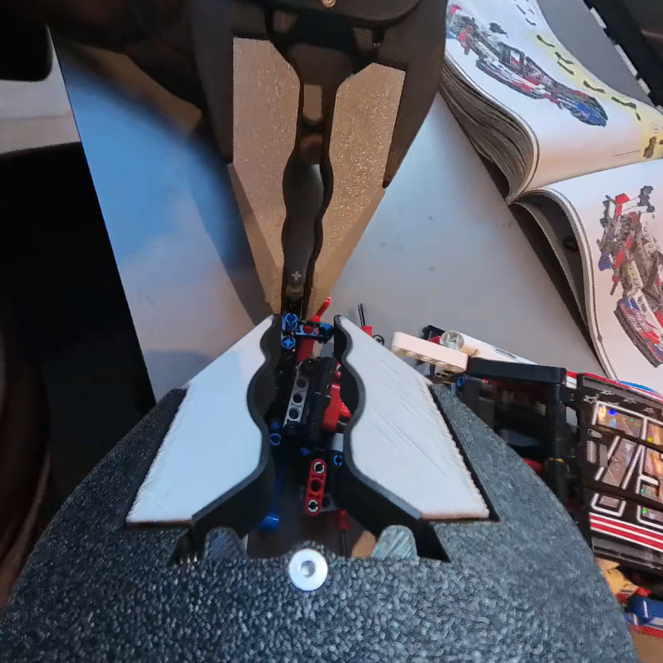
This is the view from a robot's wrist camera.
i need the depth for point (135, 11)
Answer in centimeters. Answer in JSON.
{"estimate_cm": 19.8}
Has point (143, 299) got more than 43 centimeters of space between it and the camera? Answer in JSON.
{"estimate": false}
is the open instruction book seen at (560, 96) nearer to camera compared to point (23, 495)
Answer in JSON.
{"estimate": false}
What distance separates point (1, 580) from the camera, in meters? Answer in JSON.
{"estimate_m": 0.171}
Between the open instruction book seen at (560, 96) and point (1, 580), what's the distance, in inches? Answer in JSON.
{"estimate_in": 21.1}
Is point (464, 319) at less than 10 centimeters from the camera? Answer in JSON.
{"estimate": false}
